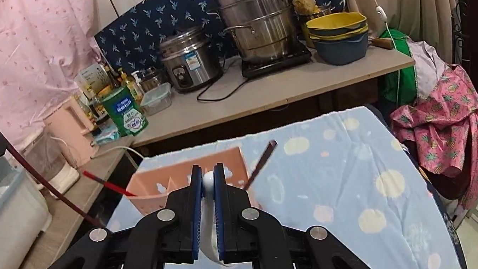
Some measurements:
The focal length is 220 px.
### If the image were rotated 180 degrees, which side would the red chopstick located at (108, 184) be on, left or right?
right

### If the red chopstick located at (108, 184) and the rice cooker located at (189, 60) swapped places, would the red chopstick located at (108, 184) end up closer to the camera than it is now?
no

